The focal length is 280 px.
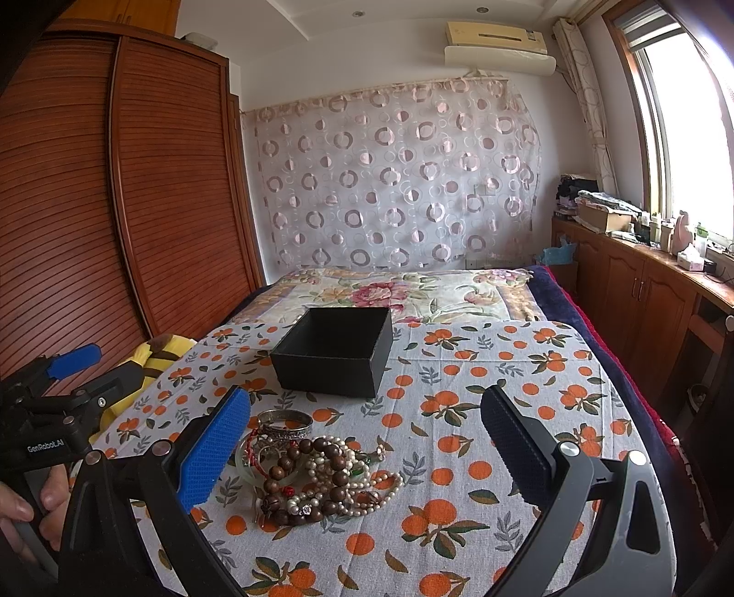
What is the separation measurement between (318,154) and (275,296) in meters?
1.340

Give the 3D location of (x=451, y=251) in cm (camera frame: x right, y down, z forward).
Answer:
(67.2, -45.5, 212.5)

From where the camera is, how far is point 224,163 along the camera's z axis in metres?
1.151

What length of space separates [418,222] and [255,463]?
208.7cm

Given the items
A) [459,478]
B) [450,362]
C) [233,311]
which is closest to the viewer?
[459,478]

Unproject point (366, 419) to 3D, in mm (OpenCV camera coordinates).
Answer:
(1, 117, 286)

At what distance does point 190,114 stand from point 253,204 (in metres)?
1.398

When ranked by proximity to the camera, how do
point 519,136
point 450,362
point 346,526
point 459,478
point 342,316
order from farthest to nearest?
point 519,136, point 342,316, point 450,362, point 459,478, point 346,526

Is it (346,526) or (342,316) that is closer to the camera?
(346,526)

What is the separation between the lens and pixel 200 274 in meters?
1.059

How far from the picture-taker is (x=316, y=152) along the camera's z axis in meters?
1.966

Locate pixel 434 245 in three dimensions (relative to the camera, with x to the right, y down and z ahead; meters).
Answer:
(0.539, -0.503, 2.132)

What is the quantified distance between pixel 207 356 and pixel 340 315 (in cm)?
25.5

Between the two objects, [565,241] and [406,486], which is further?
[565,241]

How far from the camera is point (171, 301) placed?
35.16 inches

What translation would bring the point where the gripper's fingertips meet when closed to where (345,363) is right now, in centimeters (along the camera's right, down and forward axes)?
(-2.3, 2.0, 16.8)

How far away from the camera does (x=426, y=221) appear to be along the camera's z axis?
2068mm

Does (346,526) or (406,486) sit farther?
(406,486)

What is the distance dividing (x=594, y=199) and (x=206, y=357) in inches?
78.33

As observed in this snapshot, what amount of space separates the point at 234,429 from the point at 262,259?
254.7 centimetres

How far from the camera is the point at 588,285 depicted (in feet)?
4.496

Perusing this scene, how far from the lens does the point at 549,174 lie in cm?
167.1

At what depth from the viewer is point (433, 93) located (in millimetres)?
1606

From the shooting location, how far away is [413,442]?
25.0 centimetres

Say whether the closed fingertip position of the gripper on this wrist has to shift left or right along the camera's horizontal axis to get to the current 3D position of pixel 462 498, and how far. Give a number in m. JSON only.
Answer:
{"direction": "right", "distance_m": 0.078}

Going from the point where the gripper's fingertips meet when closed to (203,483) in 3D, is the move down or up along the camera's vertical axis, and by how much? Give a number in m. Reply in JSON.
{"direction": "down", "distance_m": 0.018}

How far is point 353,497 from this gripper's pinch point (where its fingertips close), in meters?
0.141
